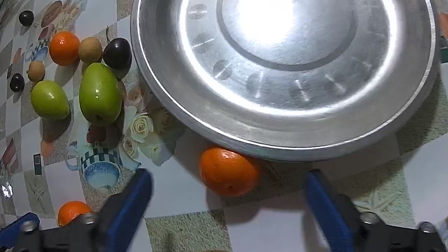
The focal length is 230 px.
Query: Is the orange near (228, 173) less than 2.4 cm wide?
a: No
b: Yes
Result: a
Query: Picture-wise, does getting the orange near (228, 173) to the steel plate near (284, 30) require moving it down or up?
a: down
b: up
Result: b
